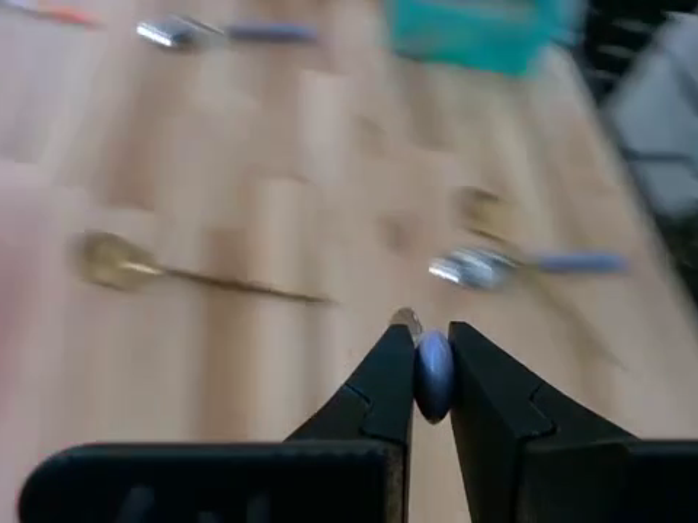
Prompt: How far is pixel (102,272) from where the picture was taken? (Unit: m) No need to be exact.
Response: 0.34 m

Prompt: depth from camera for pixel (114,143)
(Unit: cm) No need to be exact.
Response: 41 cm

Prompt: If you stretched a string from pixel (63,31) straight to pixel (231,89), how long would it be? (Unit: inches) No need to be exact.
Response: 7 in

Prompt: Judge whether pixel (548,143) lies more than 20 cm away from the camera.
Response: yes

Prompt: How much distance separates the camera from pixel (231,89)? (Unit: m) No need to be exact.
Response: 0.45 m

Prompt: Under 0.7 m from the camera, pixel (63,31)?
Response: yes

